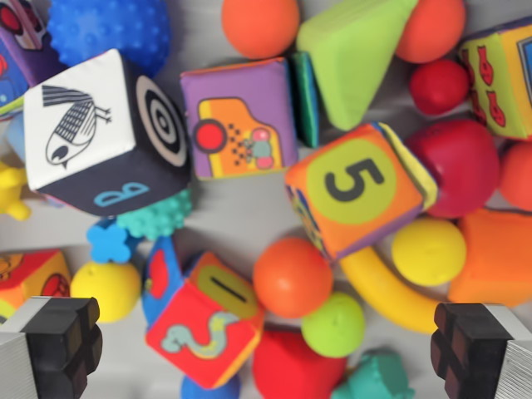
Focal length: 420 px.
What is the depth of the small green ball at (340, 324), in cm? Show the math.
True size: about 5.9 cm
Edges: (312, 348), (360, 308)
Apparent size = sqrt((360 - 312)^2 + (348 - 308)^2) = 62 px
Distance from the camera = focal length * true size / apparent size = 420 * 5.9 / 62 = 40.0 cm
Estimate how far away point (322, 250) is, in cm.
33.0
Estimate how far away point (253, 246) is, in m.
0.417
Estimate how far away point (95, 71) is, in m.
0.280
